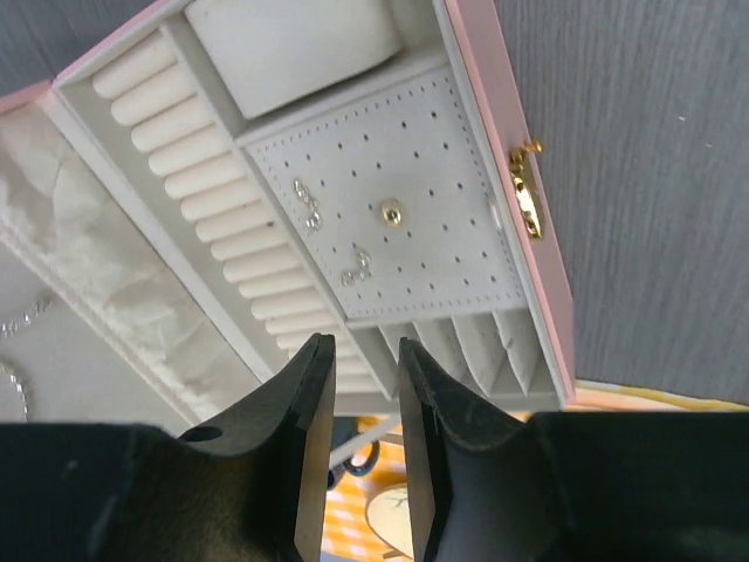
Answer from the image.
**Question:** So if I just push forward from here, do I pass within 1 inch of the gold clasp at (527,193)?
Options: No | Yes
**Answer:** No

